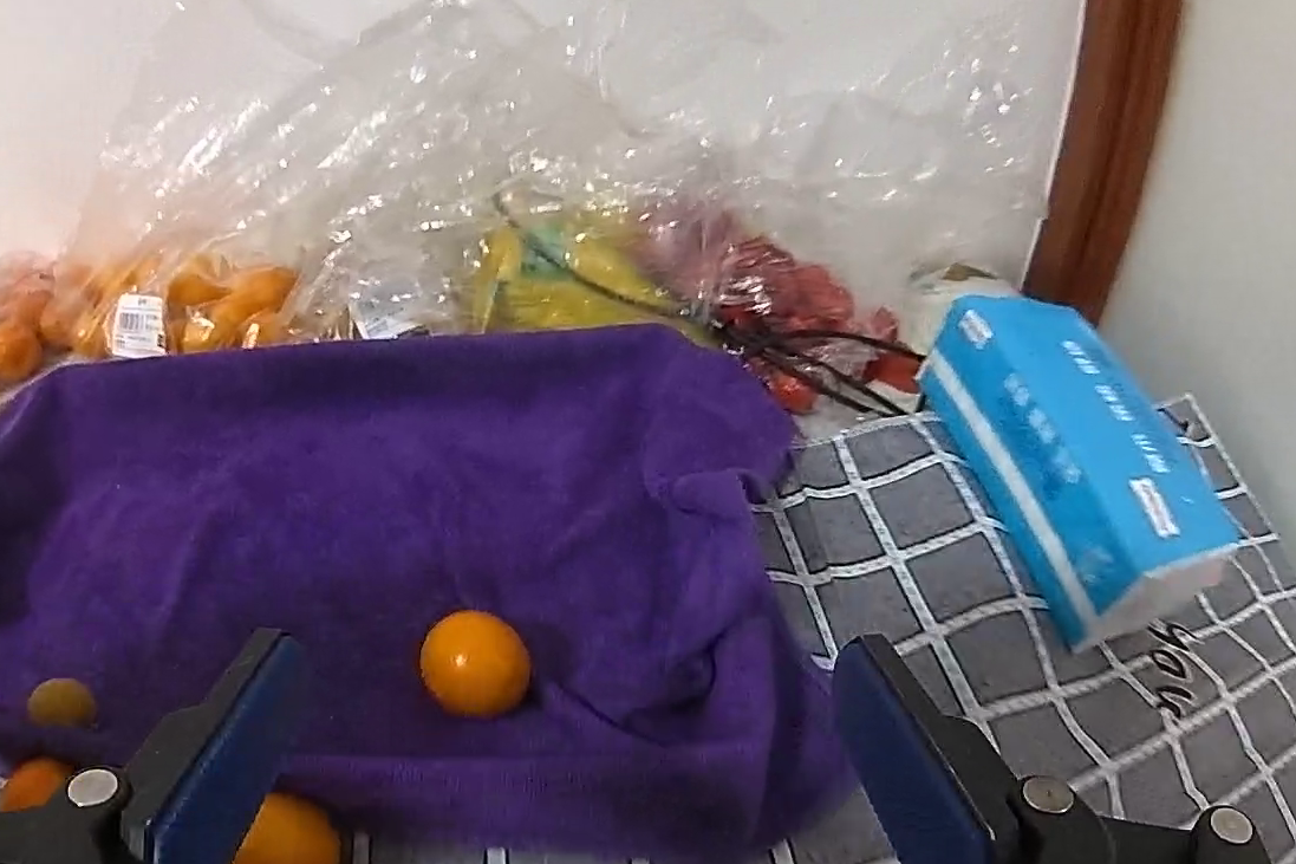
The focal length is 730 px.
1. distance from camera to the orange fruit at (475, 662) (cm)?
approx. 21.2cm
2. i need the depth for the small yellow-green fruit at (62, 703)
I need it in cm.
approx. 19.7cm
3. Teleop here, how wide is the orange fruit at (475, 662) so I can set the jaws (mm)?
approx. 35mm
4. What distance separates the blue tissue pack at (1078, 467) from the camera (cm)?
approx. 22.4cm
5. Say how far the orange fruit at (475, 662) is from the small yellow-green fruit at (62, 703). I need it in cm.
approx. 15.2cm
